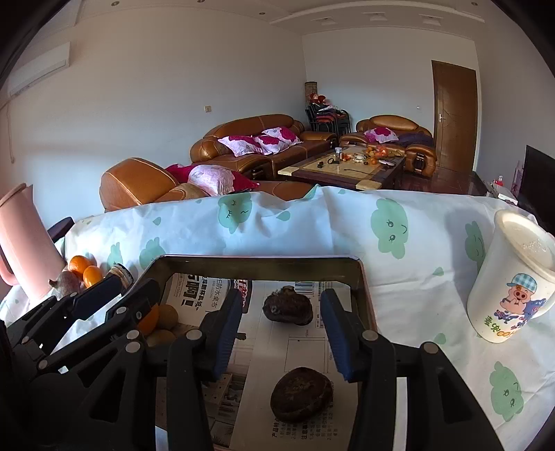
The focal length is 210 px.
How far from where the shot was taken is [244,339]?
0.164 m

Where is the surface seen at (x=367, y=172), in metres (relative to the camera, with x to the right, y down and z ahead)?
(0.663, -0.503, 1.457)

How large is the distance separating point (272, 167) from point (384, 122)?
2.390 meters

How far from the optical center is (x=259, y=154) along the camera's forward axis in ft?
7.028

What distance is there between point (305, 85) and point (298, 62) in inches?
22.01

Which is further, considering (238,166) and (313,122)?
(313,122)

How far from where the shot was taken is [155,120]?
1.848 meters

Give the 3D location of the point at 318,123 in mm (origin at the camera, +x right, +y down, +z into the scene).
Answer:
(723, -2142, 3491)

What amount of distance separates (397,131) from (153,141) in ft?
11.804

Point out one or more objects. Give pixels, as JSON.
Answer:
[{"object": "white cartoon cup", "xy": [510, 284]}]

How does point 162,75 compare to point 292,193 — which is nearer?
point 292,193

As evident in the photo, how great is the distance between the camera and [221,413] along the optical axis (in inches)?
4.29

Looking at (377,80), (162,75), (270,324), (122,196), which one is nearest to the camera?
(270,324)

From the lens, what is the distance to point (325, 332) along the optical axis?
162 millimetres

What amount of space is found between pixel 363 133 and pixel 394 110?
970mm

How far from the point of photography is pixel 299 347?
0.154m

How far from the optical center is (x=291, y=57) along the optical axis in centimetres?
308.1

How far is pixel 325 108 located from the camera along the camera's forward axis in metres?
3.386
